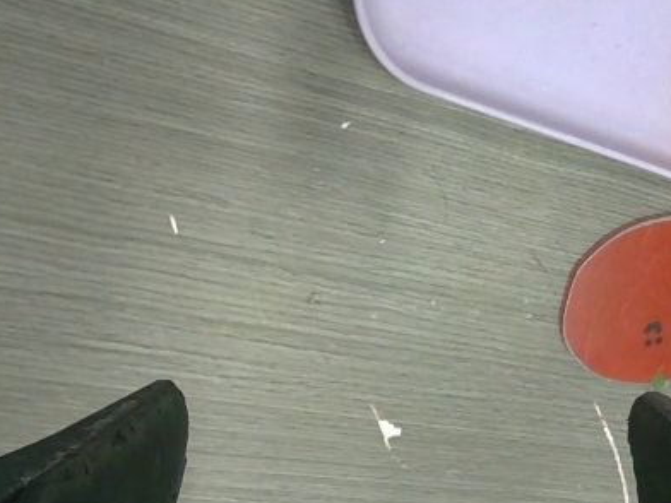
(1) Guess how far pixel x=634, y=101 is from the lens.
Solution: 28.0 cm
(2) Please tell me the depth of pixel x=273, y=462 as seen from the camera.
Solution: 30.2 cm
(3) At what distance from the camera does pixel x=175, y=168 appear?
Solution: 26.3 cm
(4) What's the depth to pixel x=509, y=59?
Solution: 26.8 cm
